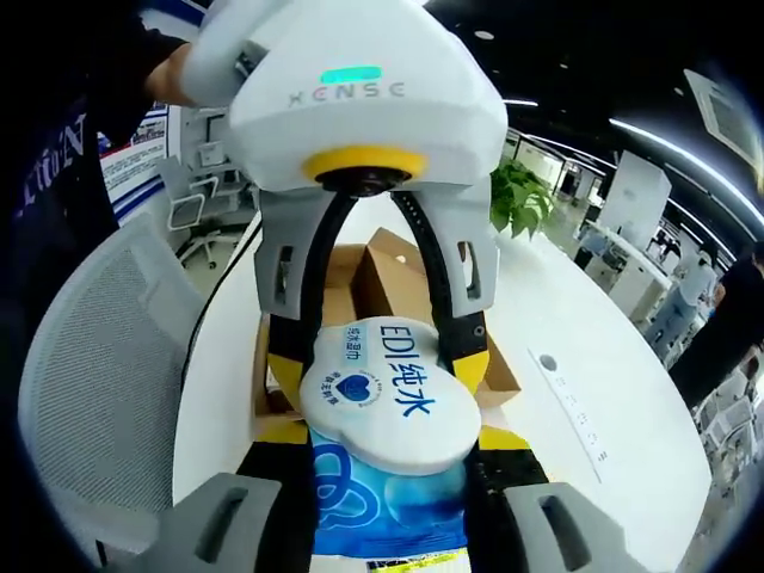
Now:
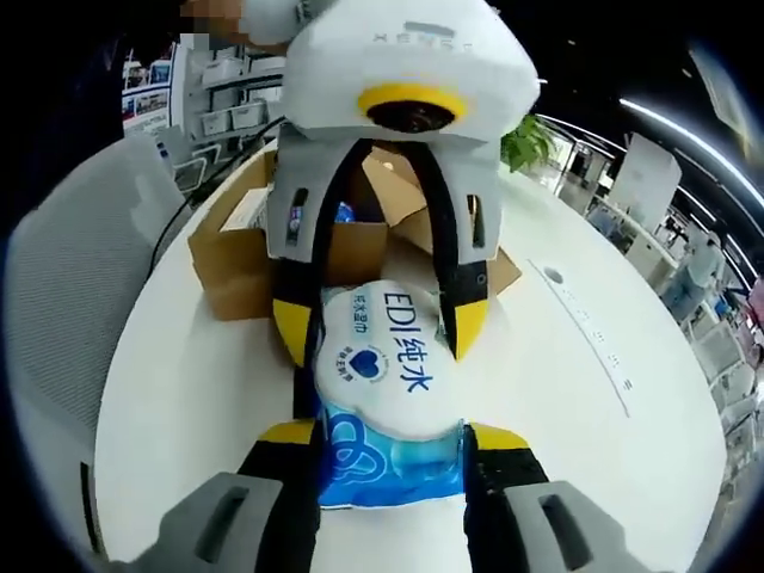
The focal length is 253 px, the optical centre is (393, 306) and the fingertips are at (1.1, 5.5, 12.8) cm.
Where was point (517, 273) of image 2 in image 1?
[515, 389]
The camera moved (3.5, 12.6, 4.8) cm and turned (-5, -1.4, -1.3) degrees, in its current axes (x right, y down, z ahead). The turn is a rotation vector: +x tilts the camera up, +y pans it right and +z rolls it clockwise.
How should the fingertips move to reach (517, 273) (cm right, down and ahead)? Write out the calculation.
In image 1: (515, 389)
Lens distortion: too large to triangulate
Depth ≈ 24.4 cm
Right of the camera ≈ 13.1 cm
Down from the camera ≈ -3.5 cm
From the fingertips = (right, down, depth) − fingertips = (13.1, -3.5, 24.4) − (1.1, 5.5, 12.8) = (12.0, -9.0, 11.6) cm
Between the fingers? no
